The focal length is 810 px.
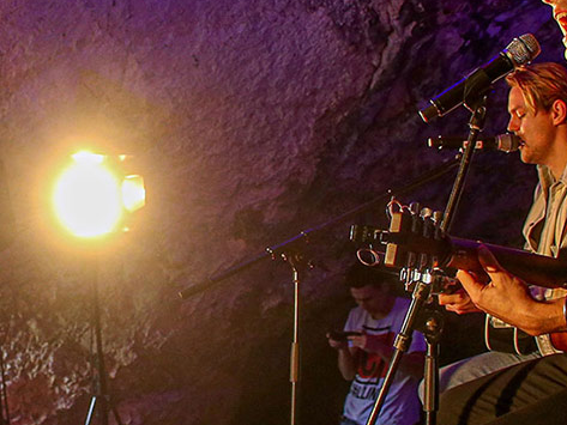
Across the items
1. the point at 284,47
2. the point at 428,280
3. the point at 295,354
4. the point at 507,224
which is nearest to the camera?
the point at 428,280

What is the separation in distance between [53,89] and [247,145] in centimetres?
112

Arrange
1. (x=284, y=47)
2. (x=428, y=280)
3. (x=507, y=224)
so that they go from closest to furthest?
1. (x=428, y=280)
2. (x=284, y=47)
3. (x=507, y=224)

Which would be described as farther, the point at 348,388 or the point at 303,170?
the point at 348,388

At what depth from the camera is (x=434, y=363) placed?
2422 mm

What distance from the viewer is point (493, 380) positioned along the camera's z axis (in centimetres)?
233

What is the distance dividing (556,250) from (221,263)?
8.04ft

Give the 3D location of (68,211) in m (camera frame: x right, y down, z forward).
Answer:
(-1.06, -0.01, 3.91)

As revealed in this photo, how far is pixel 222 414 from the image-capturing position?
5305 mm

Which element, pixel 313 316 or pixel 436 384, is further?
pixel 313 316

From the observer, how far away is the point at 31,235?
4.61 metres

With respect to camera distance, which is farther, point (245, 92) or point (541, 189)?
point (245, 92)

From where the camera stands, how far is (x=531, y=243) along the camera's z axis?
3.09 m

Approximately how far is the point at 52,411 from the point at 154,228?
1257 millimetres

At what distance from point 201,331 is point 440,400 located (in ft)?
8.75

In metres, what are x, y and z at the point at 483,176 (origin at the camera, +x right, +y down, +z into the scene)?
(1.24, -0.22, 5.25)

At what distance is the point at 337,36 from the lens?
14.4 ft

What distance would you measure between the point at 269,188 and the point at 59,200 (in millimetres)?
1287

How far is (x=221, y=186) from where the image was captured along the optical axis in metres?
4.66

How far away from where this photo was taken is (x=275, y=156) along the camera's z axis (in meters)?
4.62

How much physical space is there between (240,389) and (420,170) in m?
1.85

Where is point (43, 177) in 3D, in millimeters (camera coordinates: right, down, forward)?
(-1348, -198, 4451)

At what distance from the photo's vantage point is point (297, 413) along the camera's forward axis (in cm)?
291
